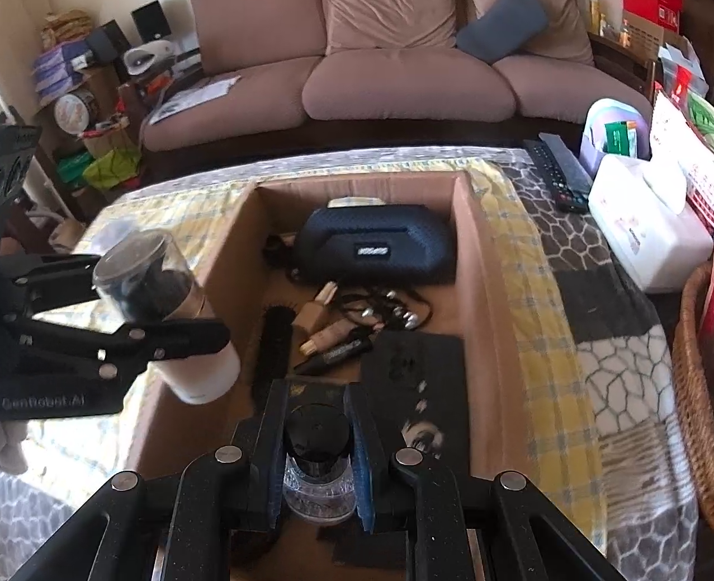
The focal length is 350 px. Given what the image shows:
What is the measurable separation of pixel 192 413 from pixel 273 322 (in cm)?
12.7

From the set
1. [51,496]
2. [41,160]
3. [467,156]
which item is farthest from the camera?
[41,160]

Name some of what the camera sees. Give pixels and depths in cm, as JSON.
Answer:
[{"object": "dark blue case", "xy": [375, 253], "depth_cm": 32.6}, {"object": "black cap", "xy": [316, 460], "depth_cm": 9.3}]

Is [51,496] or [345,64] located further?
[345,64]

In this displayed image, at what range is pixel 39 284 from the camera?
11.9cm

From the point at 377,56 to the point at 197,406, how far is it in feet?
3.854

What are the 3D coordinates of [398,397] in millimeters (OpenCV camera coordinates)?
(33, 82, 255)

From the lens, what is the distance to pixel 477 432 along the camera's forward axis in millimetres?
215

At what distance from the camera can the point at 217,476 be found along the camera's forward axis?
6.4 centimetres

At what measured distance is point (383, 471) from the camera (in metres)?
0.076

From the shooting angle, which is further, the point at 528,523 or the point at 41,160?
the point at 41,160

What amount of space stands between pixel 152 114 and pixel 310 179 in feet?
3.449

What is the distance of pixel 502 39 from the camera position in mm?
937

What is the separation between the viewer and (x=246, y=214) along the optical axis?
0.328 m

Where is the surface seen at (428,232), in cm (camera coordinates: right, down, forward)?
(6.8, -5.5, 31.9)

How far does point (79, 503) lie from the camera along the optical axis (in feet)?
0.686

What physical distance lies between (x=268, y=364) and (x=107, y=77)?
74.16 inches

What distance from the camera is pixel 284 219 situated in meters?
0.378
